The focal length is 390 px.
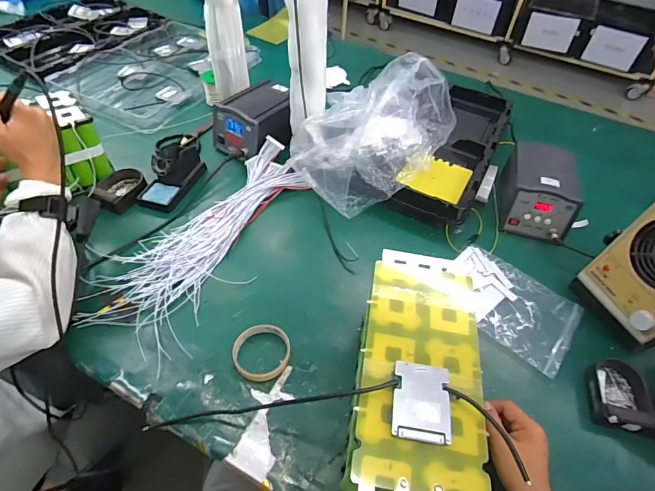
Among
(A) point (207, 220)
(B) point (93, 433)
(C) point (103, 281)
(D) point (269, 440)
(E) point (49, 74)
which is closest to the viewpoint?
(D) point (269, 440)

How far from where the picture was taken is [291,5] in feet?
2.14

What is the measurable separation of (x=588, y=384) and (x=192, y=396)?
0.59m

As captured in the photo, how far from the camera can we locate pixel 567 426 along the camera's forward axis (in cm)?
53.7

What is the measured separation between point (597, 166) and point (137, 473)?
1443mm

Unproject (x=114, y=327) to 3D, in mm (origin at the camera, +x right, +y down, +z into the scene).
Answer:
(-321, 124, 599)

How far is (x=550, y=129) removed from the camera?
105.8cm

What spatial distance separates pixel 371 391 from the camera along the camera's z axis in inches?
16.89

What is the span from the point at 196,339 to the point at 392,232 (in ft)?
1.40

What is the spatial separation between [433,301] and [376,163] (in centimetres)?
34.7

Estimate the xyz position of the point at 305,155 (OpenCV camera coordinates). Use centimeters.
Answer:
(-4.1, -16.9, 73.2)

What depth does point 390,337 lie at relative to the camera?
1.546 ft

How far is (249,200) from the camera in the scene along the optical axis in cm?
75.1

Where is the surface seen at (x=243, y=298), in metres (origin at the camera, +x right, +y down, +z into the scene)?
(-0.139, 0.088, 0.652)

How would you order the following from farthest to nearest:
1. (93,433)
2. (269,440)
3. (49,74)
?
(49,74), (93,433), (269,440)

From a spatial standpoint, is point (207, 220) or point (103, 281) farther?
point (207, 220)

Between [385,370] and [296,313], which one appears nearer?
[385,370]

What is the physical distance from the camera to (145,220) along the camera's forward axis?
775 millimetres

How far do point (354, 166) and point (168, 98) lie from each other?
57.7 centimetres

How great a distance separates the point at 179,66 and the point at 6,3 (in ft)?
2.25

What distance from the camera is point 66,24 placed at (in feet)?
4.00

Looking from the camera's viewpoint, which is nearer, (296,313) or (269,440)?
(269,440)

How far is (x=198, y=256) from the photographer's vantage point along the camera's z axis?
2.229 feet
